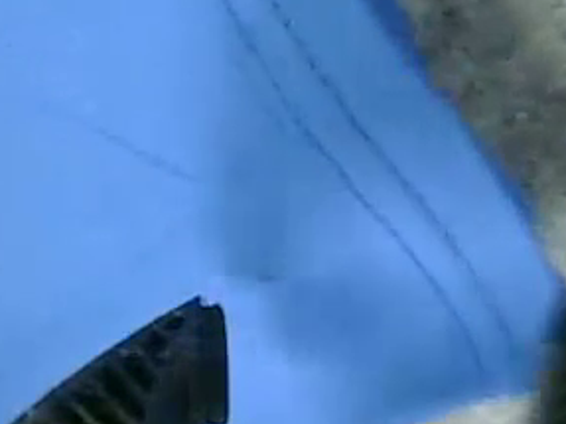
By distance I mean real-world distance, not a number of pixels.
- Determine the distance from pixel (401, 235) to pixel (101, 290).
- approx. 0.06 metres
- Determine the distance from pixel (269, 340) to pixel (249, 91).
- approx. 0.05 metres
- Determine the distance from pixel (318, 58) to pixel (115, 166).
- approx. 0.04 metres
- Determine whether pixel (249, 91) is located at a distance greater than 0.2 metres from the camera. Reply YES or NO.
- NO
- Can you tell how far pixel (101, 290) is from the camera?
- approx. 0.17 metres
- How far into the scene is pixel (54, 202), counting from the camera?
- approx. 0.16 metres
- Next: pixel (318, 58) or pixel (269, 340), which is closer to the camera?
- pixel (318, 58)
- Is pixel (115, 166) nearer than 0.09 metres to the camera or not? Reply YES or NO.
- NO
